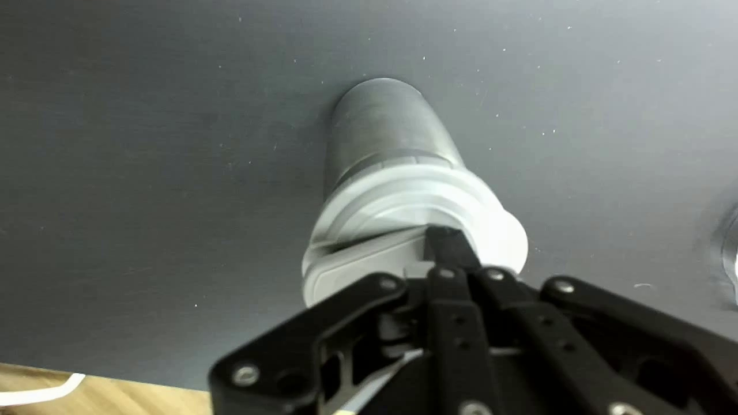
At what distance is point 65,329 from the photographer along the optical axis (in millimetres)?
482

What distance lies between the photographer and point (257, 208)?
427 mm

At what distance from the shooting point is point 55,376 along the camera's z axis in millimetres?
1533

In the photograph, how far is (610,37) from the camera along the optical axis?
37.1cm

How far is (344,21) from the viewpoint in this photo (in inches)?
14.08

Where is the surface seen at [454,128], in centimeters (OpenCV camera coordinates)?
(7.9, -7.7, 40.0)

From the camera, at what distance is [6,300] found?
1.516 feet

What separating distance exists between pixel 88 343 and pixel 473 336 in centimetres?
54.6

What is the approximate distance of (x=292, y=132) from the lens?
1.297ft

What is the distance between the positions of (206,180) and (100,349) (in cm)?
26.2

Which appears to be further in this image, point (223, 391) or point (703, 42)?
point (703, 42)

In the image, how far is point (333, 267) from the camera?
0.16m

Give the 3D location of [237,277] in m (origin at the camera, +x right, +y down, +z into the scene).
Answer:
(-0.146, 0.074, 0.461)

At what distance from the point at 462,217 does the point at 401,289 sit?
2.19 inches

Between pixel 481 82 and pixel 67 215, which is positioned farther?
pixel 67 215

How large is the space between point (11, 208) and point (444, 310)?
19.21 inches

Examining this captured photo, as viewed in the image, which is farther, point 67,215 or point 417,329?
point 67,215

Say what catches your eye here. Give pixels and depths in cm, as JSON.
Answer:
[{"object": "lid", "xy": [360, 262], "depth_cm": 15.9}]
